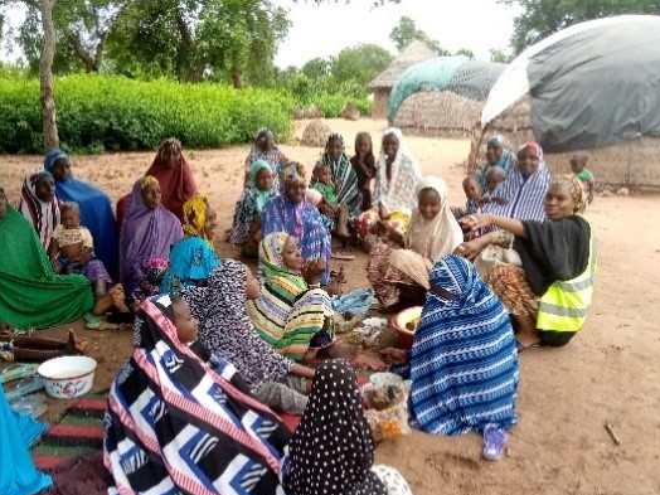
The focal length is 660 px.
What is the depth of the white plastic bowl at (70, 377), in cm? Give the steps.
Edge pixels: (37, 371), (95, 371)
Physical size ≈ 36.5 cm
Size in pixels = 95 - 37 = 58 px
Depth = focal length · physical size / size in pixels = 660 · 36.5 / 58 = 415.3 cm
